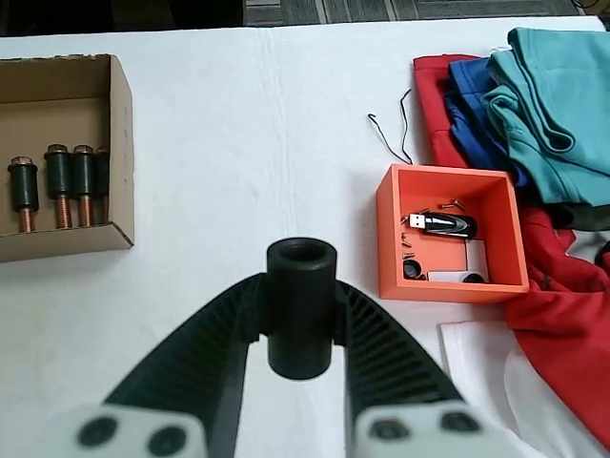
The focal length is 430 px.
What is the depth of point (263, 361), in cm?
33.4
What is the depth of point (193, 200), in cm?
37.5
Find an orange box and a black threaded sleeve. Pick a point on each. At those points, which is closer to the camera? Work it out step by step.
Orange box: at (391, 235), depth ≈ 33.8 cm
Black threaded sleeve: at (300, 324), depth ≈ 12.9 cm
Depths: 12.9 < 33.8
Answer: black threaded sleeve
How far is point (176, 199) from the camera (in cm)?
37.4
